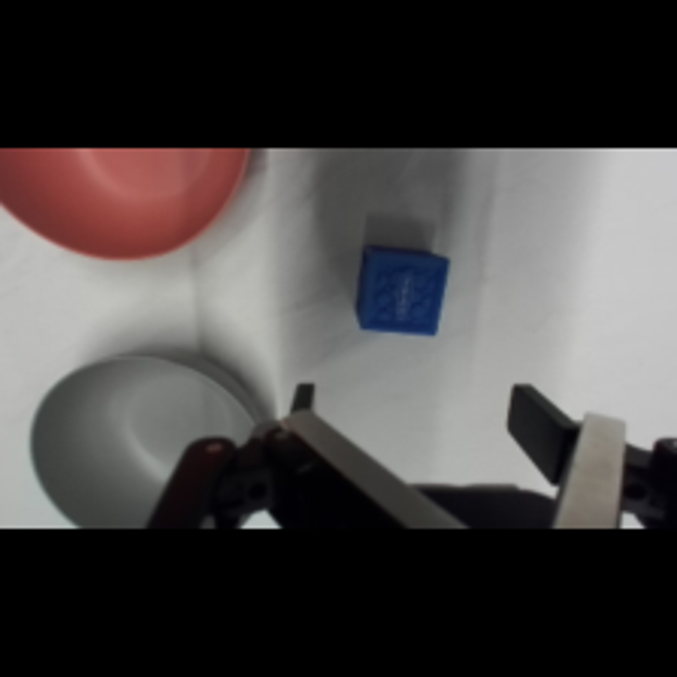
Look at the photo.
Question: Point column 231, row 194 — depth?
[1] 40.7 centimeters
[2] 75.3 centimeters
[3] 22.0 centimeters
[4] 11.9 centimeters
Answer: 3

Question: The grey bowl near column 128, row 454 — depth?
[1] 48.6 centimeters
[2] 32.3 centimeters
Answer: 2

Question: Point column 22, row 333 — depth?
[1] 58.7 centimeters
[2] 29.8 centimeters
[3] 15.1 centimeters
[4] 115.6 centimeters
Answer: 2

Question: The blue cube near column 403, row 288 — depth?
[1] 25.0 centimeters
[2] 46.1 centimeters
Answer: 1

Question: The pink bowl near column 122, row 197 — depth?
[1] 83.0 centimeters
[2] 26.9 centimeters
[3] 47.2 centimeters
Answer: 2

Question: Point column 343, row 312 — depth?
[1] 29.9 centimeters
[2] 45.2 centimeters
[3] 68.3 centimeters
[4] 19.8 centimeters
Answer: 1

